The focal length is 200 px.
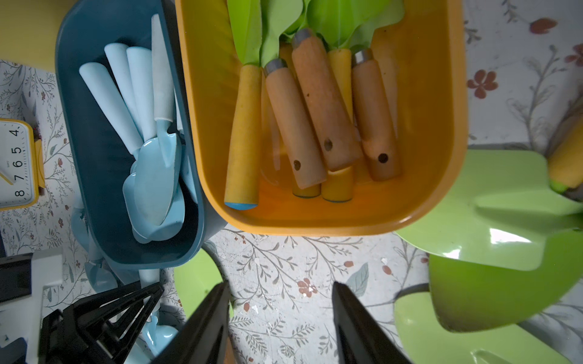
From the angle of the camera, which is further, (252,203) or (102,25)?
(102,25)

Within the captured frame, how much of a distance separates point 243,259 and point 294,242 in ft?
0.214

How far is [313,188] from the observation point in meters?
0.166

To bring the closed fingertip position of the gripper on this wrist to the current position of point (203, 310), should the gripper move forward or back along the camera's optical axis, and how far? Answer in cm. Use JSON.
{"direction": "back", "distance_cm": 2.6}

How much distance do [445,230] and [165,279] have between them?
323mm

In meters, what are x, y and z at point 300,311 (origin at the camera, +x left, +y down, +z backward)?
(-0.018, 0.126, -0.208)

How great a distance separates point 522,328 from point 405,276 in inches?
2.97

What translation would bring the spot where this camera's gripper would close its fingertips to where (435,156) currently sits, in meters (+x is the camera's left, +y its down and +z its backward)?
(-0.083, -0.062, -0.016)

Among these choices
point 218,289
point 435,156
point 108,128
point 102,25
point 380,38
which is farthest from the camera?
point 108,128

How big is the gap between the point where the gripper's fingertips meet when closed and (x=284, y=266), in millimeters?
120

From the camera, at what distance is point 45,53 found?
213 mm

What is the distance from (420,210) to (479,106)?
99 mm

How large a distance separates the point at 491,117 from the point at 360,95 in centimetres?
9.0

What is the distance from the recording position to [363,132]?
15.0 centimetres

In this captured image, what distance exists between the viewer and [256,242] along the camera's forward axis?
22.0 centimetres

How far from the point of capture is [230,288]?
0.239m

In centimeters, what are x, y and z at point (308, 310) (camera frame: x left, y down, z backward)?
(-2.6, 12.3, -20.5)

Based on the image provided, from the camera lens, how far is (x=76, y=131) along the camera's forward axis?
22.2 centimetres

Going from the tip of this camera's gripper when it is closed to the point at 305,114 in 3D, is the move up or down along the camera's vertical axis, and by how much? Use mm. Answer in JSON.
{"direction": "up", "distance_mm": 91}

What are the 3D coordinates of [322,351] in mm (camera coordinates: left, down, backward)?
(-39, 160, -203)

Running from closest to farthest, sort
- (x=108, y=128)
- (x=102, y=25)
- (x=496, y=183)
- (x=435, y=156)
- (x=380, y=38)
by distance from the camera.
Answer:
(x=435, y=156)
(x=496, y=183)
(x=380, y=38)
(x=102, y=25)
(x=108, y=128)

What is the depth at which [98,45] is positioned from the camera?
223mm

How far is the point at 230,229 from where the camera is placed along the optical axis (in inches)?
9.12

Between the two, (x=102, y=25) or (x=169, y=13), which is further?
(x=102, y=25)

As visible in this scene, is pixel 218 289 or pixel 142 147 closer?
pixel 218 289

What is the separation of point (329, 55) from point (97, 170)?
27.1cm

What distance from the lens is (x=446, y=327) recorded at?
14.5 cm
